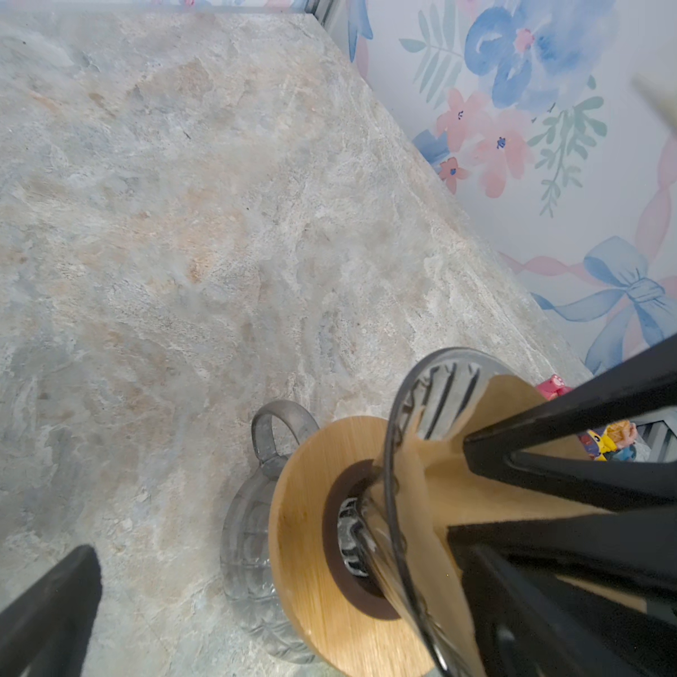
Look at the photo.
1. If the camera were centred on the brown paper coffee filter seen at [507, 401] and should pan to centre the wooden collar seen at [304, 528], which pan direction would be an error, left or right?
right
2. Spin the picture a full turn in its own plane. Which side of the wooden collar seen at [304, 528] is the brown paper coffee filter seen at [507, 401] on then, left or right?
right
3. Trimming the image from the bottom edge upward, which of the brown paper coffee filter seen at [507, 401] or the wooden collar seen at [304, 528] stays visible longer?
the brown paper coffee filter
